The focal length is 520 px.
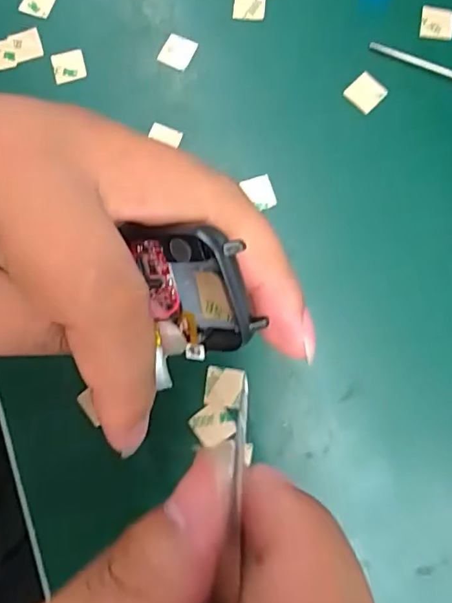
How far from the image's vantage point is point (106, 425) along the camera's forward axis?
0.14 metres

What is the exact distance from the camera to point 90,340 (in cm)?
12.3

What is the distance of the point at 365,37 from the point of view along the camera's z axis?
23.2cm

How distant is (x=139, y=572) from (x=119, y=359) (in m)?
0.04

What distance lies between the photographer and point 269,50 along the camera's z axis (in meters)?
0.24

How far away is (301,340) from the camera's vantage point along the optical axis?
0.15m

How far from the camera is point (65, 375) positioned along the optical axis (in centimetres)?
22.9

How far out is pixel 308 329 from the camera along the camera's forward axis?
151mm

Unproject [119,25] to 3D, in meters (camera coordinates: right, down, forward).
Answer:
(-0.053, -0.138, 0.239)

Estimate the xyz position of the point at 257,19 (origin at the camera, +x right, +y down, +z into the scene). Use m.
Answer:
(0.016, -0.141, 0.238)

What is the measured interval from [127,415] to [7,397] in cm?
11.7

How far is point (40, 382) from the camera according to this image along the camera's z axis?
22.9 centimetres

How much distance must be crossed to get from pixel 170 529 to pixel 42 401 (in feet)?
0.43

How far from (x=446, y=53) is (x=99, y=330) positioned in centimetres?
21.5

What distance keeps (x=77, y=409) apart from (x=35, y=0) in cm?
19.9

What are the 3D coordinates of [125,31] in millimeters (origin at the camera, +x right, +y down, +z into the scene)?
(-50, -134, 239)

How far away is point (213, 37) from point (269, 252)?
0.15m

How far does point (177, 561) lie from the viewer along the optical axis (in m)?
0.12
